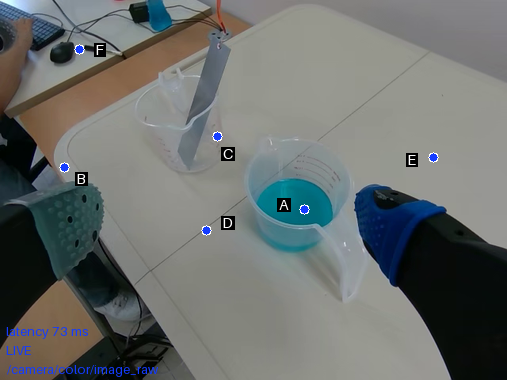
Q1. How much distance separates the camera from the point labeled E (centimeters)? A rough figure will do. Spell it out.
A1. thirty-eight centimetres

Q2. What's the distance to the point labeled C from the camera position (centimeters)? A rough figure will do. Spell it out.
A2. thirty-six centimetres

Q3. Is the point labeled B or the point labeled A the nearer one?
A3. the point labeled A

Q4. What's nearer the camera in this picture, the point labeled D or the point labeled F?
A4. the point labeled D

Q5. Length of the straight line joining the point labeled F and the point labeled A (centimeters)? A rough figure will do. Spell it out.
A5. ninety-eight centimetres

